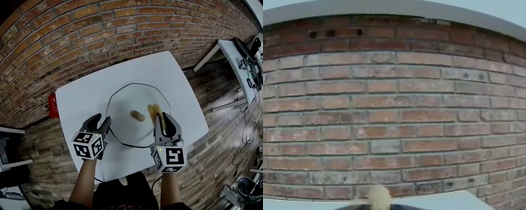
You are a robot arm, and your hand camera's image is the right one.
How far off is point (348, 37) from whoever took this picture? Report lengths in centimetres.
59.2 centimetres
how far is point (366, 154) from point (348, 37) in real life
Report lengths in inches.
18.7 inches
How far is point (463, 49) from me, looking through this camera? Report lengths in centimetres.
67.0 centimetres
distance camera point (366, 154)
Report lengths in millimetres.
547 millimetres
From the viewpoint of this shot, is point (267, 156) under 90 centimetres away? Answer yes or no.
Yes
